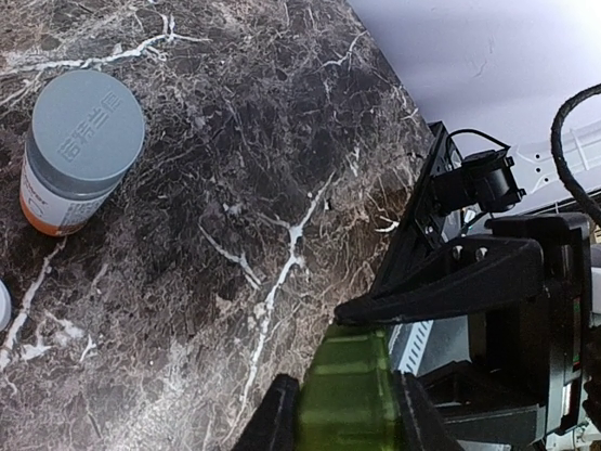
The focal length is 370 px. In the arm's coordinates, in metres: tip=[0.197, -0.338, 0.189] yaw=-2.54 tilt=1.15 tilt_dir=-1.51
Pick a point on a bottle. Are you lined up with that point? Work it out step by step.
Bottle: pixel (85, 139)
Going straight down, the gripper lands at: (346, 389)
Error right in the image ≈ -0.074 m
Error up in the image ≈ 0.081 m
Image right, in the arm's axes = (cos(yaw), sin(yaw)) = (cos(-2.54), sin(-2.54)) = (-0.824, -0.566)
Image up, in the arm's axes = (-sin(yaw), cos(yaw)) = (0.566, -0.824)
Move = error right × image right + error up × image up = -0.074 × (-0.824, -0.566) + 0.081 × (0.566, -0.824) = (0.107, -0.025) m
Target = tip + move = (0.197, -0.338) + (0.107, -0.025) = (0.304, -0.363) m
Length of the move = √(0.107² + (-0.025)²) = 0.110 m
Lined up (within 0.02 m)? 0.110 ≥ 0.02, so no
